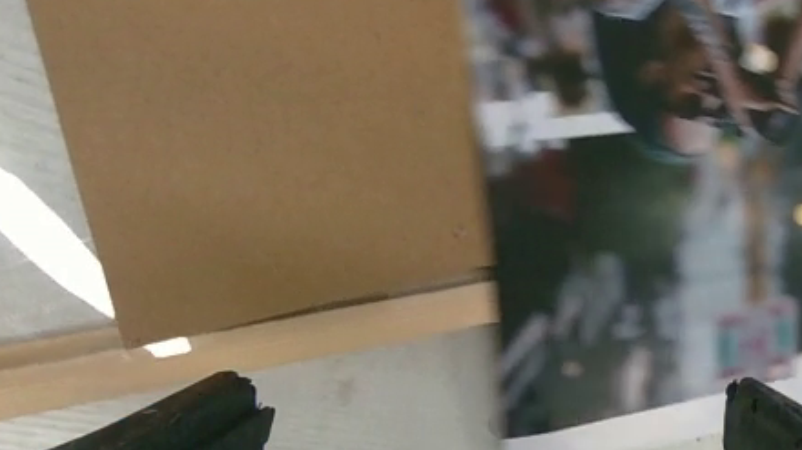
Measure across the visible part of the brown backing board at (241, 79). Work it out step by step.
Real size ≈ 12.0 cm
Endpoints: (56, 101), (461, 53)
Size in the image = sqrt((461 - 56)^2 + (101 - 53)^2) = 408 px
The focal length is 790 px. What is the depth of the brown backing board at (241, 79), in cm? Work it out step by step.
Depth = focal length * real size / size in the image = 790 * 12.0 / 408 = 23.2 cm
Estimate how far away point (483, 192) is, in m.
0.265
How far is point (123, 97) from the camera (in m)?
0.226
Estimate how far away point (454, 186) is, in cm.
26.1
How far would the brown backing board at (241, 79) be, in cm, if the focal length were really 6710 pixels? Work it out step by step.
Depth = focal length * real size / size in the image = 6710 * 12.0 / 408 = 197.4 cm
